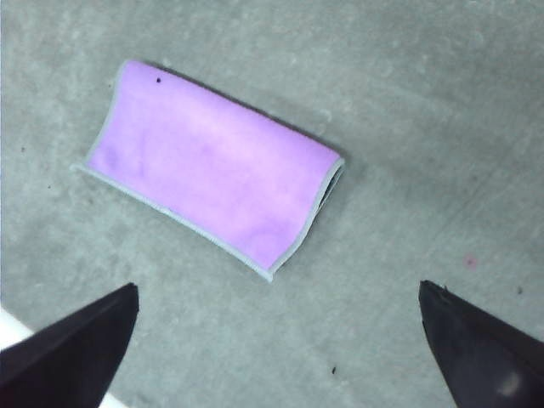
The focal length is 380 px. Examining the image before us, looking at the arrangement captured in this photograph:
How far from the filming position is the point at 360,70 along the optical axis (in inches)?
13.02

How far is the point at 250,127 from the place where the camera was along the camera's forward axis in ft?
1.105

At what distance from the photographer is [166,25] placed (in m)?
0.389

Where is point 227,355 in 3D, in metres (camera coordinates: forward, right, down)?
(0.329, -0.044, 0.130)

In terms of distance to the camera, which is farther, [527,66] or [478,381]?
[527,66]

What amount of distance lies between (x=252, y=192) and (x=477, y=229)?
180 mm

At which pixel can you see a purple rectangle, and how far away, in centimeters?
(213, 170), 34.8 centimeters

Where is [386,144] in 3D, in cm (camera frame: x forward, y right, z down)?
(31.7, 8.8, -4.9)

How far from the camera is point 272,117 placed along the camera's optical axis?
348 mm

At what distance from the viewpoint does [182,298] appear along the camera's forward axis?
1.137ft

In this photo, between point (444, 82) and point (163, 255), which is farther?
point (163, 255)

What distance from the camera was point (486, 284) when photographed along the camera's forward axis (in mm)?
285

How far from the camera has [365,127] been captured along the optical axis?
324mm

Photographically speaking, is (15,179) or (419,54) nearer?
(419,54)

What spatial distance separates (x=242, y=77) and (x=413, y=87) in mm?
152

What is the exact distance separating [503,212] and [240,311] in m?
0.222

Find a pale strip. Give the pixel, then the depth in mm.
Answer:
[9,336], 390 mm

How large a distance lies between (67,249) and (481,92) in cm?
40.1

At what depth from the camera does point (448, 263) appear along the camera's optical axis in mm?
293
